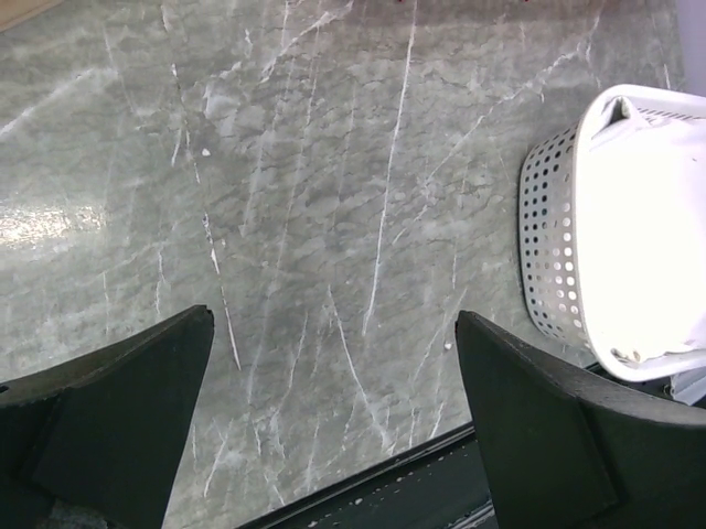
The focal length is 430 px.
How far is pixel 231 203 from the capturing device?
0.294 meters

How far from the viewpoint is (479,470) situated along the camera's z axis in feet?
1.246

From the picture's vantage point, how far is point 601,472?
0.212 feet

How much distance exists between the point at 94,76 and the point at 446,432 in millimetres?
368

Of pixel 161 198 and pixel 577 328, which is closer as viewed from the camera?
pixel 161 198

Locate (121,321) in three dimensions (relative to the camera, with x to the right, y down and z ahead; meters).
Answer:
(-0.142, 0.033, 0.265)

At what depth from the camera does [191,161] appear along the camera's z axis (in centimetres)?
28.3

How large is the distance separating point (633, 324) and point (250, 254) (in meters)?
0.344

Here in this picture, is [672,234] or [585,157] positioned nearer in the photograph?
[585,157]

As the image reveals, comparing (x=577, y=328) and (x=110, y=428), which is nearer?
(x=110, y=428)

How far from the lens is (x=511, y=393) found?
0.100 meters

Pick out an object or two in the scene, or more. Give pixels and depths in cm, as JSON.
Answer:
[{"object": "grey table", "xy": [331, 430], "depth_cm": 32.5}]

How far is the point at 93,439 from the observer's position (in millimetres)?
81

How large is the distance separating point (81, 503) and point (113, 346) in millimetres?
35

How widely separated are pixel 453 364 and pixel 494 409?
271 millimetres

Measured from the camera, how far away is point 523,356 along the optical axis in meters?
0.101

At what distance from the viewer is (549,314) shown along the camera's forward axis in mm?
373

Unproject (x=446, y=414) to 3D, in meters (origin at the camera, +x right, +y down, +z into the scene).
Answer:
(0.081, 0.127, 0.370)
